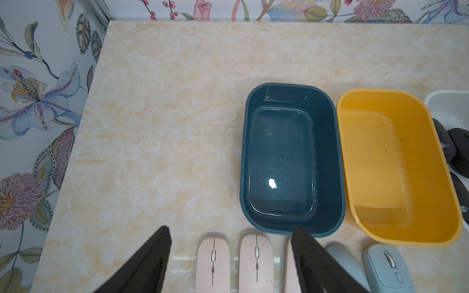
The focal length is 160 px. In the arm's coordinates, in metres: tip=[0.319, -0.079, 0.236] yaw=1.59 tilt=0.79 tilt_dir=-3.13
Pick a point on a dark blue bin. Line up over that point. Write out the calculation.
Dark blue bin: at (292, 191)
Going straight down, the gripper lands at: (232, 211)
Gap right in the image ~ 0.117 m
Gap up in the image ~ 0.034 m
Image right, in the arm's axes = (cos(yaw), sin(yaw)) = (cos(1.59), sin(1.59)) = (-0.019, 1.000)
Image up, in the arm's axes = (-sin(yaw), cos(yaw)) = (-1.000, -0.019)
Move = gap right * image right + gap up * image up = 0.117 * (-0.019, 1.000) + 0.034 * (-1.000, -0.019) = (-0.036, 0.116) m
New position = tip + move = (0.319, -0.079) + (-0.036, 0.116) = (0.283, 0.037) m
Length of the move = sqrt((-0.036)**2 + 0.116**2) = 0.121 m
Already lined up (within 0.02 m)? 0.121 >= 0.02, so no
